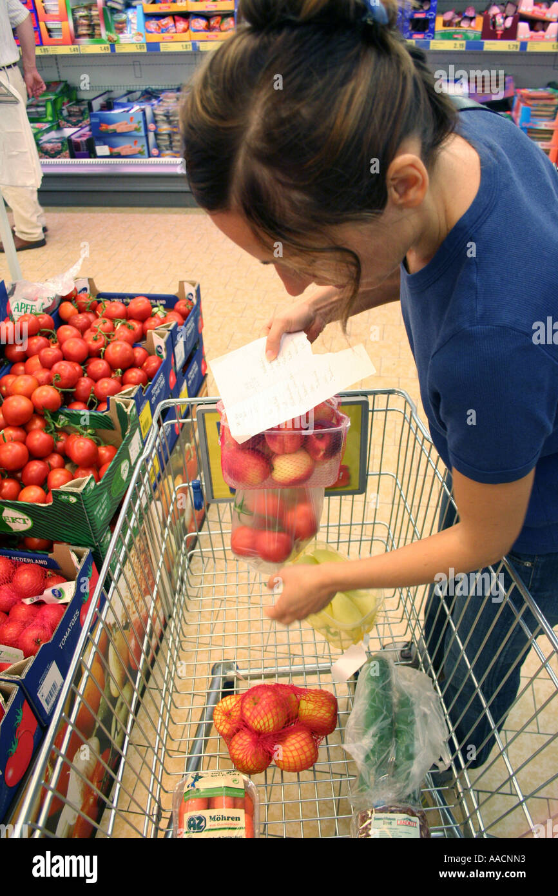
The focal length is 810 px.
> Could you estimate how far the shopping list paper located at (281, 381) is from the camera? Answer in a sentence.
It's 1.134 m away.
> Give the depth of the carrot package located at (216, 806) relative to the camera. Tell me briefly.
Roughly 1.147 m.
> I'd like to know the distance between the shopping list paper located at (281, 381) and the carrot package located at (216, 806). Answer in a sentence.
The distance is about 0.611 m.
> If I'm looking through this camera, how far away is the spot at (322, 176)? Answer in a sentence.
The spot at (322, 176) sits about 0.791 m away.
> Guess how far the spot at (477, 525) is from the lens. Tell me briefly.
Depth: 0.942 m.
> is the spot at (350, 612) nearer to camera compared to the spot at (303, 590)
no
